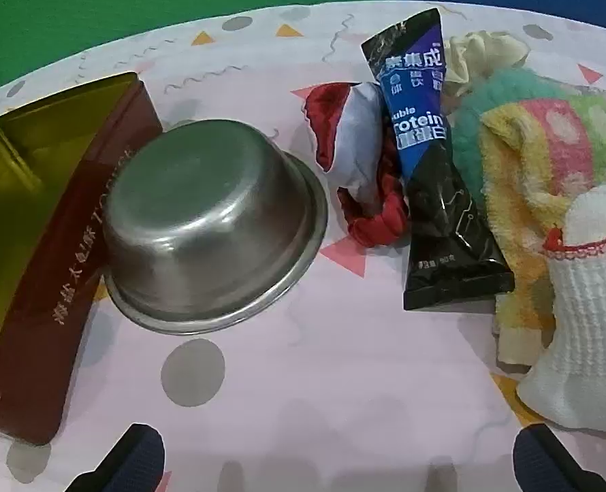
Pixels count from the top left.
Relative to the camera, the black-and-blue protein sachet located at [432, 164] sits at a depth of 17 centimeters.
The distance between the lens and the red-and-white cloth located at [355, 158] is 17 centimeters.
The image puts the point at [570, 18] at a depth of 35 centimeters.
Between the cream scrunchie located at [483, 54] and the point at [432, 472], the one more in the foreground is the point at [432, 472].
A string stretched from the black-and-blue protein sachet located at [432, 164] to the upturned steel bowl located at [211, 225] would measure 10 centimeters.
